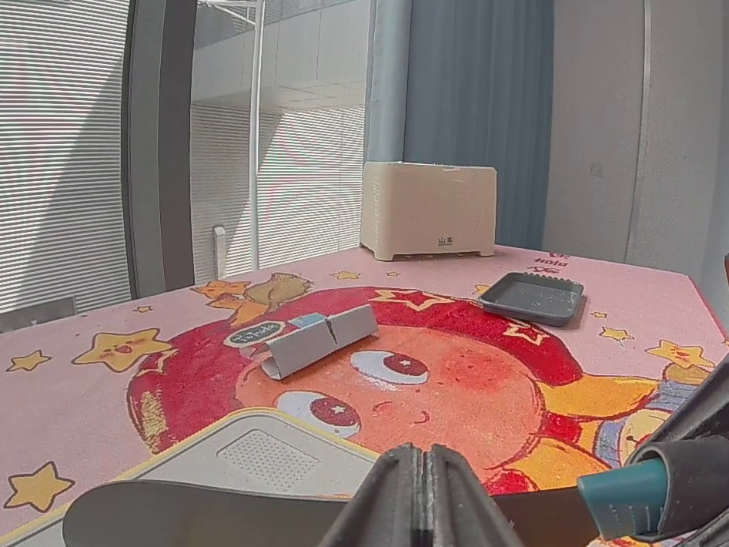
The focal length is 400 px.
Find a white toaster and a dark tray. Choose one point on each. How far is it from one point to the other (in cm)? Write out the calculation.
White toaster: at (416, 208), depth ≈ 64.9 cm
Dark tray: at (534, 298), depth ≈ 48.5 cm
Gap across the image ≈ 19.2 cm
Depth gap = 64.9 - 48.5 = 16.4 cm
Straight-line distance = sqrt(gap across the image^2 + depth gap^2) = sqrt(19.2^2 + 16.4^2) = 25.3 cm
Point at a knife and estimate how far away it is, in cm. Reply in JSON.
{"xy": [663, 491], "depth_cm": 8.2}
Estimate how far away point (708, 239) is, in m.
2.104
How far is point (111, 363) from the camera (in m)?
0.263
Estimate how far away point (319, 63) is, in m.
1.117
